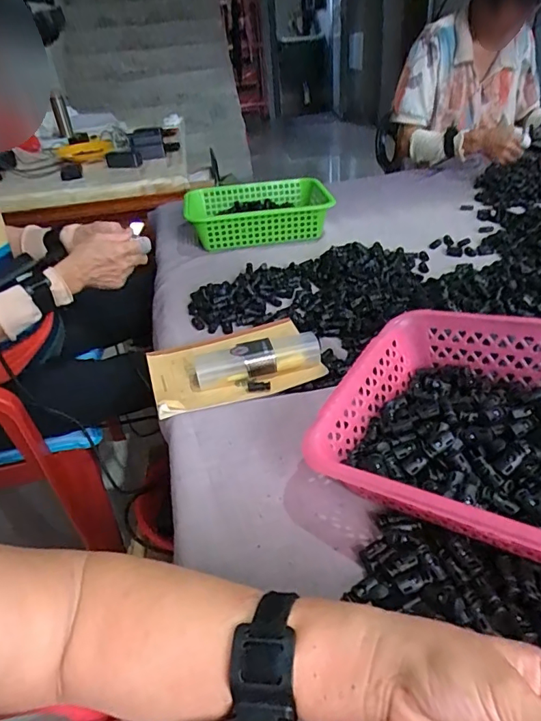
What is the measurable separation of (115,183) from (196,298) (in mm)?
1035

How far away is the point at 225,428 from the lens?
1.715 feet

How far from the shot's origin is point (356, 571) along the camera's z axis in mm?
376

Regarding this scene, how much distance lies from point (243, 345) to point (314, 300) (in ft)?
0.671

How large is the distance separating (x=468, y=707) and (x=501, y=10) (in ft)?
4.816

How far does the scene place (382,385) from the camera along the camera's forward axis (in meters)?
0.475

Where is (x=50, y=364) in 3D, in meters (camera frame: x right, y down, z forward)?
(-0.373, 0.008, 0.813)

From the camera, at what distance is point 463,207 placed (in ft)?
3.513

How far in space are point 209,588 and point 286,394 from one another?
290 millimetres

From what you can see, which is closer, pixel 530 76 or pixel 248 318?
pixel 248 318

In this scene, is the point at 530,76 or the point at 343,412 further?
the point at 530,76

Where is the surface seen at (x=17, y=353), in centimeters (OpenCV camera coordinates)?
(-39.7, -1.1, 75.4)

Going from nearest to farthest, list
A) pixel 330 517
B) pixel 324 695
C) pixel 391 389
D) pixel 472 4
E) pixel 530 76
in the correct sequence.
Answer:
pixel 324 695 → pixel 330 517 → pixel 391 389 → pixel 472 4 → pixel 530 76

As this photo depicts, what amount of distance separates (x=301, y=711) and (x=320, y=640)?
0.126ft

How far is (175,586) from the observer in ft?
1.009

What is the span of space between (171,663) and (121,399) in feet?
1.785

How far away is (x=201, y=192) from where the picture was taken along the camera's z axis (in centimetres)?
104.1

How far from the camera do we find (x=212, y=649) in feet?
0.918

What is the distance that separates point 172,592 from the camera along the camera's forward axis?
0.304 m

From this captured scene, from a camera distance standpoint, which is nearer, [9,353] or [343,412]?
[343,412]

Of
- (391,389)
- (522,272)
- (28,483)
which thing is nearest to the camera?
(391,389)

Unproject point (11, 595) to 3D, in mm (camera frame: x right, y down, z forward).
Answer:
(-140, 127, 260)

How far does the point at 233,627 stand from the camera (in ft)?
0.939
